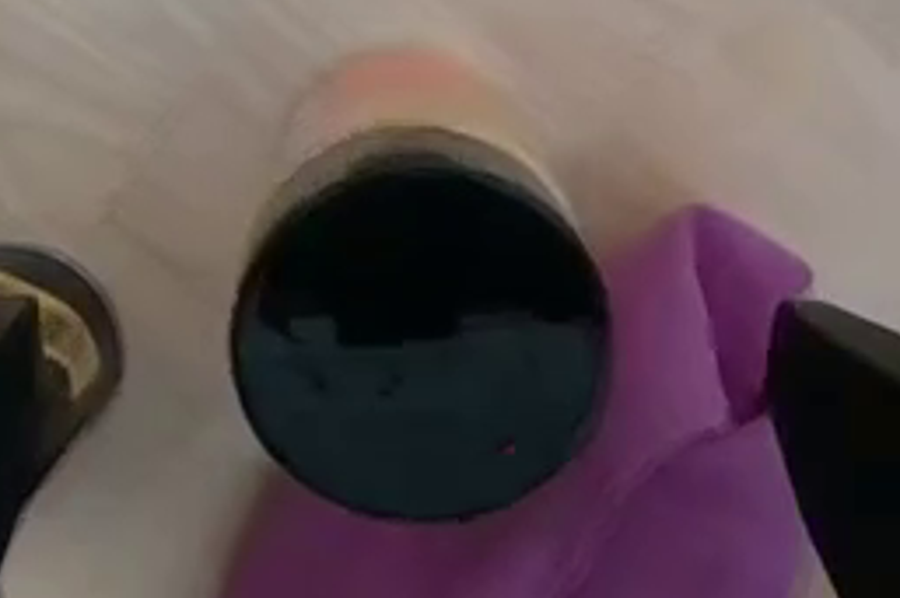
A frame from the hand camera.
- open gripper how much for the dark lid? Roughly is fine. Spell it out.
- Four centimetres.
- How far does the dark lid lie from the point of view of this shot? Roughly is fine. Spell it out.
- Thirteen centimetres.
